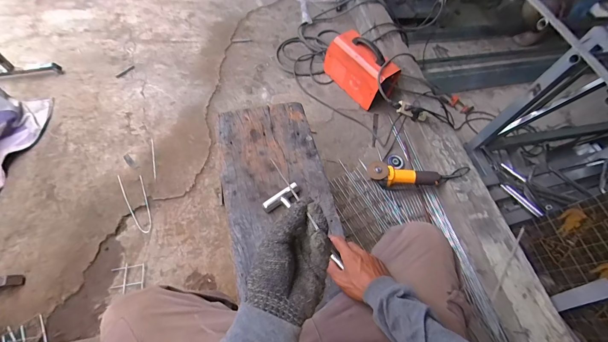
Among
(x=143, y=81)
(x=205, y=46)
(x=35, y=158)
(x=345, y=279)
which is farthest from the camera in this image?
(x=205, y=46)

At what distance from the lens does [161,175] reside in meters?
1.112

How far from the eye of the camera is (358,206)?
43.27 inches

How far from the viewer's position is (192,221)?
103.6cm

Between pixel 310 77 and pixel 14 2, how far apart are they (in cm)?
167.7

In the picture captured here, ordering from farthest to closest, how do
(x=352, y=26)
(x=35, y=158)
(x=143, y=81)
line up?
(x=352, y=26) > (x=143, y=81) > (x=35, y=158)

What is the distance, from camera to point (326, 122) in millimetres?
1292

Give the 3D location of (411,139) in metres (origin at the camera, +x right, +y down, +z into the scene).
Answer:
(0.483, -0.141, 1.265)

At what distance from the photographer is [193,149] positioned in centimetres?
116.8

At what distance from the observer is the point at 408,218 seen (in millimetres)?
1105

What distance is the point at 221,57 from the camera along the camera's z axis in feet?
4.778

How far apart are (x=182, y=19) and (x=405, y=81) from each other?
1.253 m

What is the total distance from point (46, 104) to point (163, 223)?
80.7 centimetres

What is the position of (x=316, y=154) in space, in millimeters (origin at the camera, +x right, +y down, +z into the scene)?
(33, -42, 729)

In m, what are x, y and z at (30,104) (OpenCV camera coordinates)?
(-1.175, -0.287, 1.209)

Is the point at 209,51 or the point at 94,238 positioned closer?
the point at 94,238

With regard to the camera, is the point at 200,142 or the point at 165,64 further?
the point at 165,64

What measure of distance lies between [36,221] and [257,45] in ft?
3.985

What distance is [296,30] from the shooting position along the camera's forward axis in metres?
1.551

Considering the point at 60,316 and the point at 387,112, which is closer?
the point at 60,316

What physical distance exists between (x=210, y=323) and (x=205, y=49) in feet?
4.594

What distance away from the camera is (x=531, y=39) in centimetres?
216.5

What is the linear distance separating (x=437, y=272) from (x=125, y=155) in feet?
3.880
